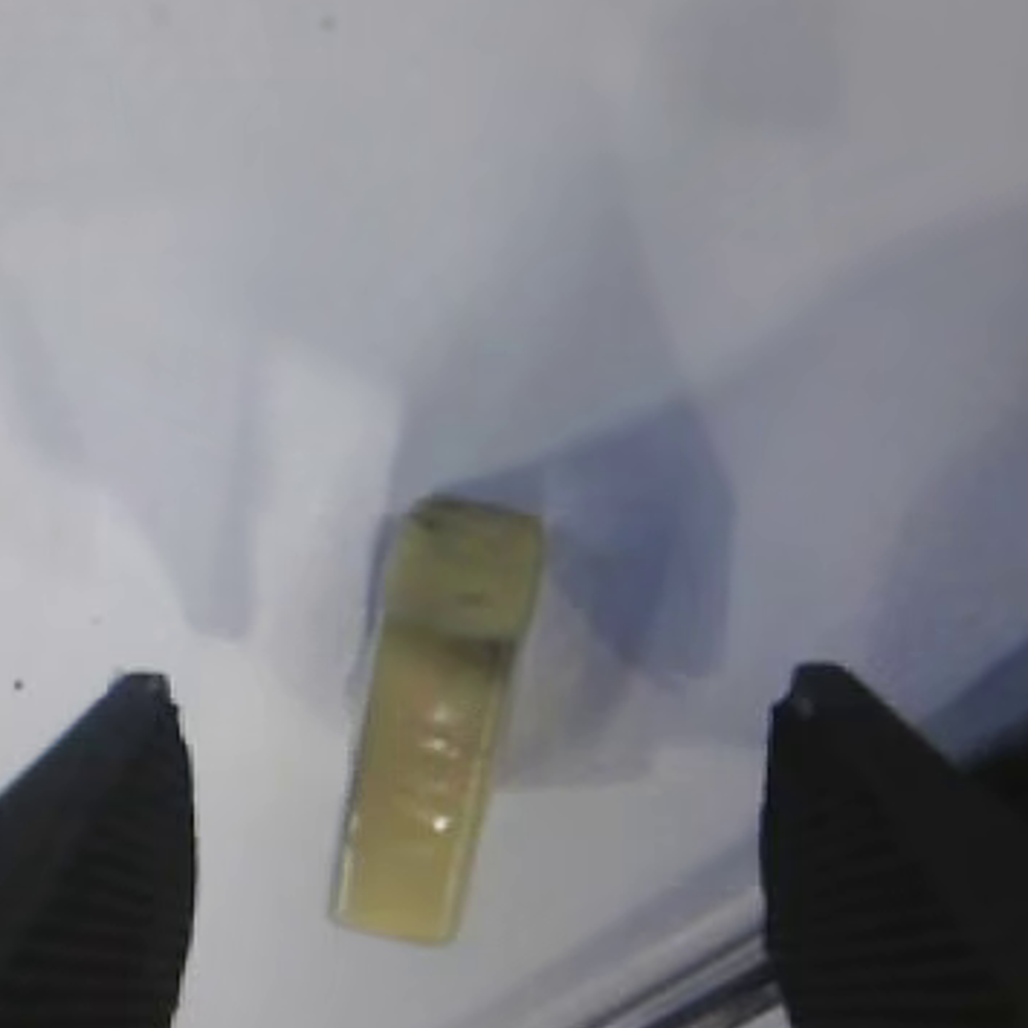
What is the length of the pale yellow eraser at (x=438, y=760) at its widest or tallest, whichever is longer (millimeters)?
38 millimeters

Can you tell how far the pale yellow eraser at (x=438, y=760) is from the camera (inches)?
5 inches

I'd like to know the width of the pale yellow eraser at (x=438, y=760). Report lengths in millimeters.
11 millimeters

